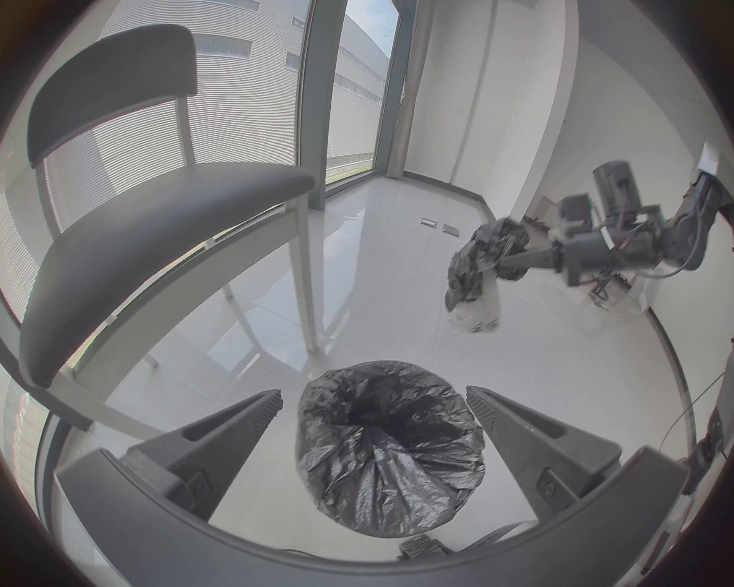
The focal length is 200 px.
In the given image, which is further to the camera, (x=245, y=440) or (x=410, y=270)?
(x=410, y=270)

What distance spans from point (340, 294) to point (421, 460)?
555 millimetres

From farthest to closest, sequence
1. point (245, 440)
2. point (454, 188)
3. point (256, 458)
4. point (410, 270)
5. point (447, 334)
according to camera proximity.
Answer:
1. point (454, 188)
2. point (410, 270)
3. point (447, 334)
4. point (256, 458)
5. point (245, 440)

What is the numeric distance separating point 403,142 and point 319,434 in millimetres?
2593

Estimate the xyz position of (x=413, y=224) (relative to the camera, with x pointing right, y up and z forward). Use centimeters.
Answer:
(30.7, 46.1, 124.3)

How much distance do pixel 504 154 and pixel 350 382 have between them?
2.61 metres

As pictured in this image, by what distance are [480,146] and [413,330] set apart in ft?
8.41

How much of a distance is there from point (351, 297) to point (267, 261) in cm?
39.7

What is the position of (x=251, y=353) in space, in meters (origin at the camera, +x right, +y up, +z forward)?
(-0.315, -0.162, 0.484)

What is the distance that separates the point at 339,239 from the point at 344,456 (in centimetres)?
90.5

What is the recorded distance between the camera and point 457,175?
216.4 cm

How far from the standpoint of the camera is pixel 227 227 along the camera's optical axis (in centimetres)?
14.2

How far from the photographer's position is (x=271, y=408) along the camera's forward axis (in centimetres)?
8.7

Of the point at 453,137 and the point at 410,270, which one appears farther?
the point at 453,137

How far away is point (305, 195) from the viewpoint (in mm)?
246

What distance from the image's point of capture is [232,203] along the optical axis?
0.473 feet

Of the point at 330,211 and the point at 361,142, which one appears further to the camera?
the point at 361,142

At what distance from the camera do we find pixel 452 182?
2246mm

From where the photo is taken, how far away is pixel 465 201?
203.1 centimetres

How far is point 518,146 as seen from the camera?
122.3 cm

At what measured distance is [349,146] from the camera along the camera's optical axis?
1464 millimetres

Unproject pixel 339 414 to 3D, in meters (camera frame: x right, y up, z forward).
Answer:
(-0.035, -0.154, 0.230)

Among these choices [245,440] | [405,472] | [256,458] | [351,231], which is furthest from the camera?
[351,231]
